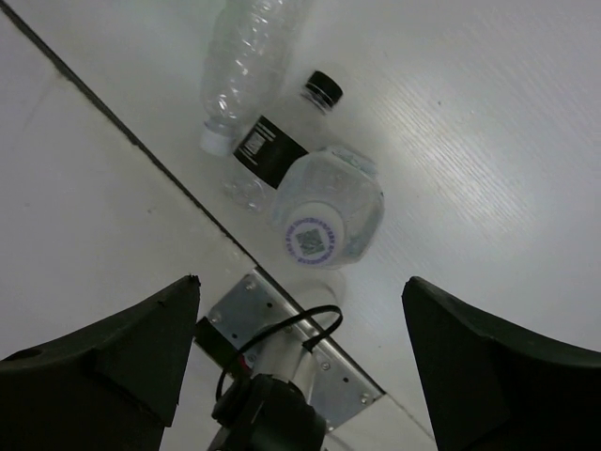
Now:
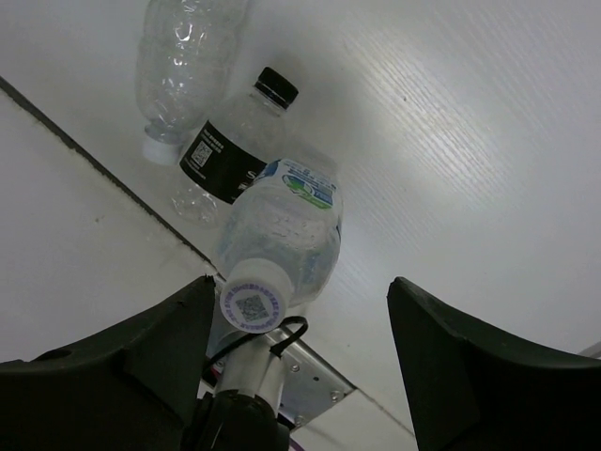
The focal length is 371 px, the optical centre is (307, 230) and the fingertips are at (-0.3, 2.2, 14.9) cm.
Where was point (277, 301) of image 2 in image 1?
[333, 234]
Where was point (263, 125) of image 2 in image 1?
[311, 119]
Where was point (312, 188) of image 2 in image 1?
[357, 165]
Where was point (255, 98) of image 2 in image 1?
[305, 97]
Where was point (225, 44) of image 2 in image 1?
[282, 48]
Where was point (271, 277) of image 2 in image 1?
[329, 214]
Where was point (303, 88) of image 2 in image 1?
[346, 92]
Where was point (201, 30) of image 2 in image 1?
[263, 34]
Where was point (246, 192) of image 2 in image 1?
[302, 159]
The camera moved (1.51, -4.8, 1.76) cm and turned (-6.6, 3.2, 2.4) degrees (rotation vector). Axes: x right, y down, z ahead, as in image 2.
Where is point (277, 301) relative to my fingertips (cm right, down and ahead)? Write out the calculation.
In image 1: (333, 234)
Lens distortion: small
With the camera's turn undone = (333, 234) rotated by (6.6, -3.2, -2.4) degrees = (312, 191)
Disparity in y = 191 - 301 = -110 px
Pixels from centre = 191 - 230 = -39 px
Depth = (focal length × move down - pixels from centre × move ahead) / disparity = (371 × (-4.8) - (-39) × 1.76) / (-110) = (-1780.8 - (-68.64)) / (-110) = -1712.16 / (-110) = 15.6 cm
Right of the camera = (x - centre x) × depth / focal length = (277 - 307) × 15.6 / 371 = -1.3 cm
Down from the camera = (y - centre y) × depth / focal length = (301 - 230) × 15.6 / 371 = 3.0 cm
Offset = (right, down, depth) - fingertips = (-1.3, 3.0, 15.6) - (-0.3, 2.2, 14.9) = (-1.0, 0.8, 0.7) cm
If I closed now, would that point be between the fingertips? maybe
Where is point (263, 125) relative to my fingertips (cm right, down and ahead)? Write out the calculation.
In image 1: (311, 119)
Lens distortion: small
With the camera's turn undone = (311, 119) rotated by (6.6, -3.2, -2.4) degrees = (284, 71)
Disparity in y = 71 - 125 = -54 px
Pixels from centre = 71 - 230 = -159 px
Depth = (focal length × move down - pixels from centre × move ahead) / disparity = (371 × (-4.8) - (-159) × 1.76) / (-54) = (-1780.8 - (-279.84)) / (-54) = -1500.96 / (-54) = 27.8 cm
Right of the camera = (x - centre x) × depth / focal length = (263 - 307) × 27.8 / 371 = -3.3 cm
Down from the camera = (y - centre y) × depth / focal length = (125 - 230) × 27.8 / 371 = -7.9 cm
Offset = (right, down, depth) - fingertips = (-3.3, -7.9, 27.8) - (-0.3, 2.2, 14.9) = (-3.0, -10.1, 12.9) cm
If I closed now, would that point be between the fingertips? no
